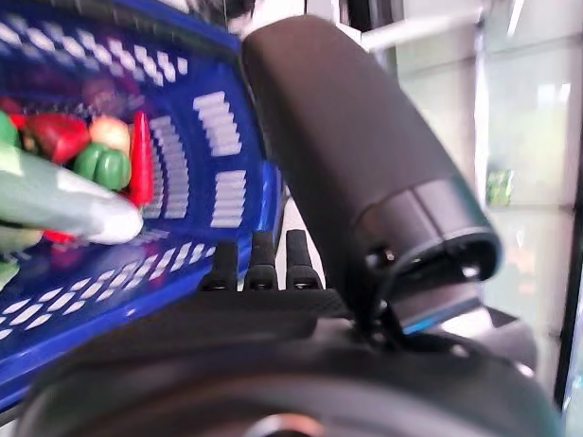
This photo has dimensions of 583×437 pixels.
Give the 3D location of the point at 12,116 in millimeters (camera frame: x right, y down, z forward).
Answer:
(-351, -129, 354)

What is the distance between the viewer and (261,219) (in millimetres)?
408

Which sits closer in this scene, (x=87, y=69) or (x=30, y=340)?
(x=30, y=340)

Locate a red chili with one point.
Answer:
[142, 160]

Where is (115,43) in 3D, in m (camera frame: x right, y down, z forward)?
(-0.172, -0.172, 0.276)

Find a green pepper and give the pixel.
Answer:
[100,164]

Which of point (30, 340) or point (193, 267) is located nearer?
point (30, 340)

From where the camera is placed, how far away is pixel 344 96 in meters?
0.064

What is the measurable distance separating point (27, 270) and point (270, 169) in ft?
1.047

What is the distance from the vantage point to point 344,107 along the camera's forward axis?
63mm

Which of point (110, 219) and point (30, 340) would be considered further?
point (110, 219)

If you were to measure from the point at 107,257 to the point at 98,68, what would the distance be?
229 mm

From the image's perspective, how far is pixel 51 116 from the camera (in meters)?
0.385

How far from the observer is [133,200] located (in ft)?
1.551

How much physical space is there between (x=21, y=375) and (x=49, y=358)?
0.017m

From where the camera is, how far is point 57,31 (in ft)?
0.796

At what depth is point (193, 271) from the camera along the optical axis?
325mm

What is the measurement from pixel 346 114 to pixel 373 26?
1.619m

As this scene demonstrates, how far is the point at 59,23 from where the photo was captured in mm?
232

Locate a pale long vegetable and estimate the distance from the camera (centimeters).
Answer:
(57, 201), 32.4 centimeters
